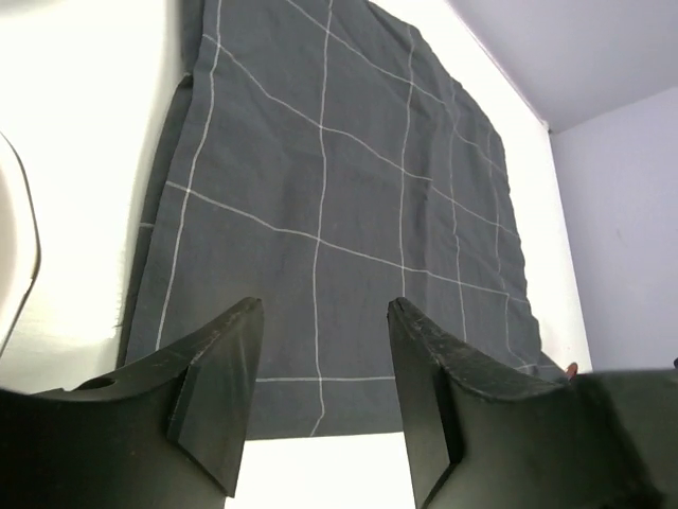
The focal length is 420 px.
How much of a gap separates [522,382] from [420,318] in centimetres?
4.9

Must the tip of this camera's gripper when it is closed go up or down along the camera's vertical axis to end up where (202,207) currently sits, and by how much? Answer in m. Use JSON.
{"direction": "up", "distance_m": 0.042}

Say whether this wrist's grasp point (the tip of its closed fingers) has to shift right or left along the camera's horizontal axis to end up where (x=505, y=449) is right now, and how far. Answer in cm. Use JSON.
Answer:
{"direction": "right", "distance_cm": 2.7}

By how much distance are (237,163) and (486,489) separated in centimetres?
20.1

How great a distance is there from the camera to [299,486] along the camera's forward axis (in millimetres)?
220

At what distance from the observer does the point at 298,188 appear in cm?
26.2

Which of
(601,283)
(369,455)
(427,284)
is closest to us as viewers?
(369,455)

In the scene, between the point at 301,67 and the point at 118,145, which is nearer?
the point at 118,145

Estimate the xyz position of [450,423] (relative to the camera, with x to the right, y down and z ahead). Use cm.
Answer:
(1.9, 2.8, 7.1)

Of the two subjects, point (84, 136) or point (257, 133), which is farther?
point (257, 133)

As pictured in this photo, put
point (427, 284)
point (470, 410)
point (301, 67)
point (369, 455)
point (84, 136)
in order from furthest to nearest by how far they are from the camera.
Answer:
point (427, 284), point (301, 67), point (369, 455), point (84, 136), point (470, 410)

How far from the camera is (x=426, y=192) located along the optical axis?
0.383 m

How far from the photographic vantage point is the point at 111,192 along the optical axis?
0.597 feet

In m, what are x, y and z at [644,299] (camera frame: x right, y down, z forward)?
(0.523, 0.067, 0.708)

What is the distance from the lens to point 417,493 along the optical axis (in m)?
0.103

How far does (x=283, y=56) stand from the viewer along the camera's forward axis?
278mm

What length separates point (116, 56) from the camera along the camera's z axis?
0.651 ft

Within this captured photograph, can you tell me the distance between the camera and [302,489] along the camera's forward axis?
0.723 feet

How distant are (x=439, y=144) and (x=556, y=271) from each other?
367mm

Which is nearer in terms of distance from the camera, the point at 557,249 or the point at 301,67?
the point at 301,67

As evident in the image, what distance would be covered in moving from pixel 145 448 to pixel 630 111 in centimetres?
99.0

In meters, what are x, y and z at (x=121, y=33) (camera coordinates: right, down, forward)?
(-0.109, -0.113, 0.203)

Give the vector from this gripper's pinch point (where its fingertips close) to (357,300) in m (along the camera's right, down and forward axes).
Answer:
(0.016, 0.011, 0.134)

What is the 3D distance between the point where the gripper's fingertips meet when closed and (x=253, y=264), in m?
0.086

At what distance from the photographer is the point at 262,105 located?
0.820 ft

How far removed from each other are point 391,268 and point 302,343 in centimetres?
11.1

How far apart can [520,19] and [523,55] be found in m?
0.078
